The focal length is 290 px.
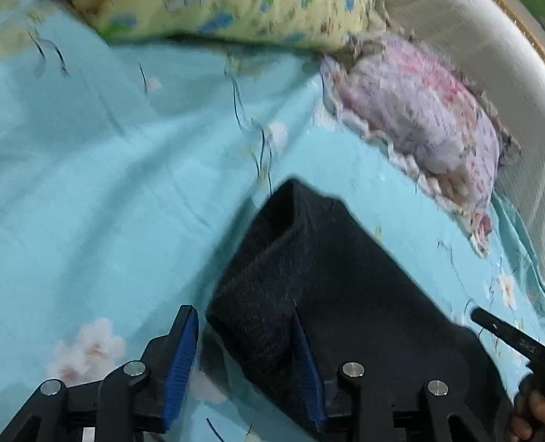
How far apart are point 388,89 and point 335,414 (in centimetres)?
45.4

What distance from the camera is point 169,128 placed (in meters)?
0.182

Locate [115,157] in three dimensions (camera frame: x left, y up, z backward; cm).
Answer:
(8.9, 3.8, -14.7)

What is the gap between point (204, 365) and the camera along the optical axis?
0.128 m

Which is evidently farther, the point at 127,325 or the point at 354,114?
the point at 354,114

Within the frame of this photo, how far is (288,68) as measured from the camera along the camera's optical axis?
0.344 m

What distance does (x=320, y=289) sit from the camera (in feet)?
0.496

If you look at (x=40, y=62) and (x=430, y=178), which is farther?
(x=430, y=178)

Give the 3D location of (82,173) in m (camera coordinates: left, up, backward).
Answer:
(0.101, 0.027, -0.131)

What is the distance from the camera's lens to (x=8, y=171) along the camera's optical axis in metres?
0.100

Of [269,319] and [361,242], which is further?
[361,242]

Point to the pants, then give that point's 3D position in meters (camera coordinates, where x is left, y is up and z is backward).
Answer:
(325,299), at (-0.030, -0.042, -0.153)

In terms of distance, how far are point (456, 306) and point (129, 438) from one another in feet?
1.261

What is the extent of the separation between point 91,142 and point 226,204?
9.3 cm

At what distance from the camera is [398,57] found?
0.413 m

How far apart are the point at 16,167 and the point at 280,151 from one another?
19.9cm

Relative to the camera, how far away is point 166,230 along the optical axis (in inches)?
6.05

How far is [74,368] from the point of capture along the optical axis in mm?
93

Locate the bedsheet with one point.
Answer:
(61,167)
